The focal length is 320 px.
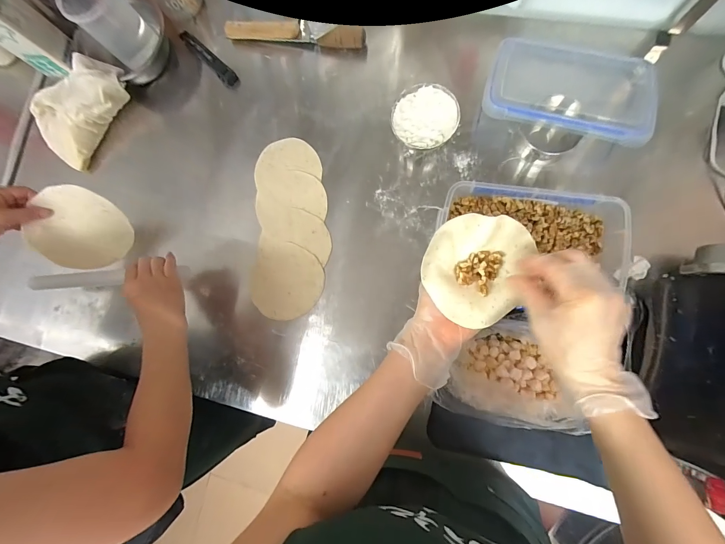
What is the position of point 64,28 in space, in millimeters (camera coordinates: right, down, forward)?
(-589, -482, 640)

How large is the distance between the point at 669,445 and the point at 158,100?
1141 mm

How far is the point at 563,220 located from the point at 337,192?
373 mm

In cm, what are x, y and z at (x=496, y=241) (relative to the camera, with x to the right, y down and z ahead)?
(15.6, -3.5, 37.7)

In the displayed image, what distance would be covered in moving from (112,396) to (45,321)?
12.08 inches

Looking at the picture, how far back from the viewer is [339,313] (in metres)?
0.578

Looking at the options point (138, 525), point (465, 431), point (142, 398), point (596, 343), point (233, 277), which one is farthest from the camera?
point (233, 277)

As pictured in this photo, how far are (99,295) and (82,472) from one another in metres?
0.452

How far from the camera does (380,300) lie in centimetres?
57.7

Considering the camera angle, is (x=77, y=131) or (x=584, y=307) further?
(x=77, y=131)

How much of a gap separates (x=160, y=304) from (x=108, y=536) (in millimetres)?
271

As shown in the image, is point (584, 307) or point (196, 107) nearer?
point (584, 307)

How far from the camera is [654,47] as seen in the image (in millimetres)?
564

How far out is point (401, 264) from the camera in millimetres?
575

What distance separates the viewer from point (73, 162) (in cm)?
65.5

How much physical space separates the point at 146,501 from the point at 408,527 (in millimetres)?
300

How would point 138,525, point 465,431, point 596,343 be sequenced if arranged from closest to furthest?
point 596,343 → point 138,525 → point 465,431

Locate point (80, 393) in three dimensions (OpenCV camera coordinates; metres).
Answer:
(-0.397, 0.171, 0.456)

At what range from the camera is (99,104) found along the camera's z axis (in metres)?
0.623

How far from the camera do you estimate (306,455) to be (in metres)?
0.329

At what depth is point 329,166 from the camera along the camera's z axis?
0.602 meters

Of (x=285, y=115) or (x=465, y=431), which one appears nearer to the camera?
(x=465, y=431)

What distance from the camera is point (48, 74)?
676mm
